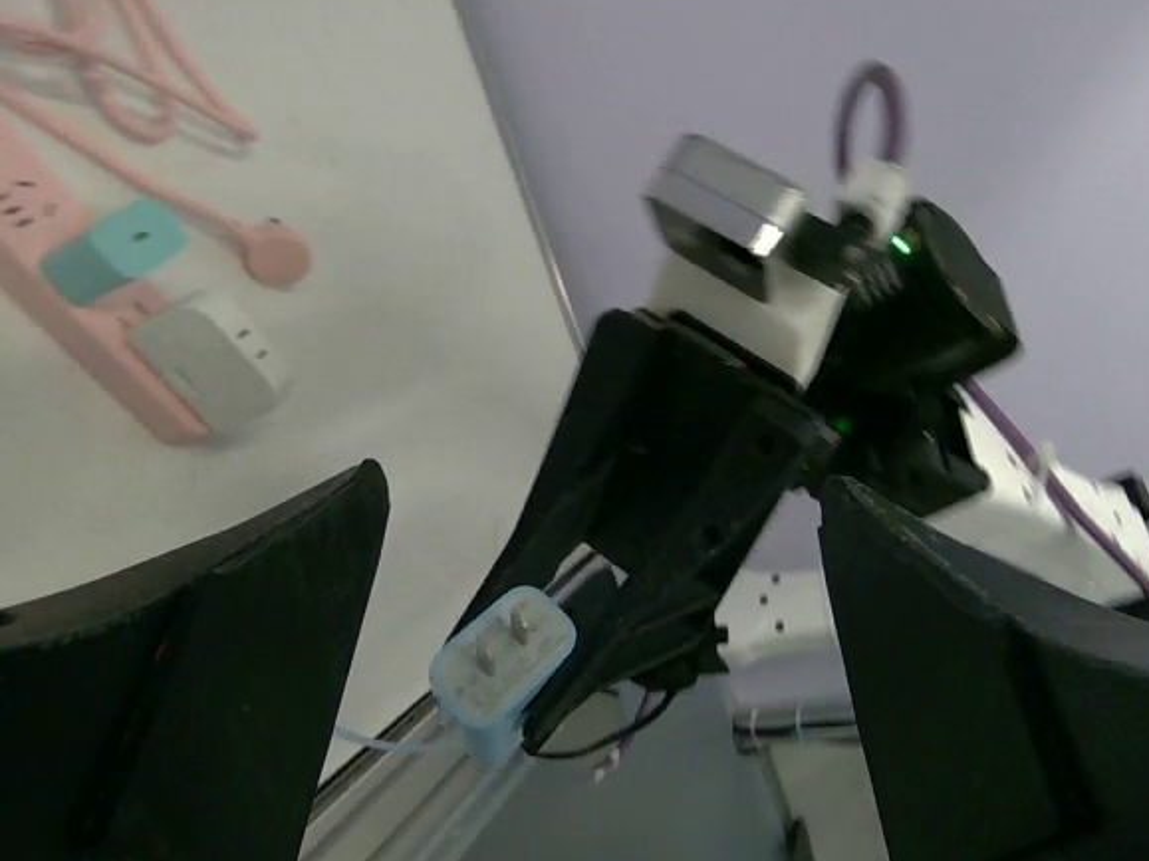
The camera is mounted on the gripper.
Taking its longest dimension, the teal plug measures about 6 cm.
A string stretched from the pink power strip at (x=42, y=213) to the teal plug at (x=139, y=237) would measure 5 cm.
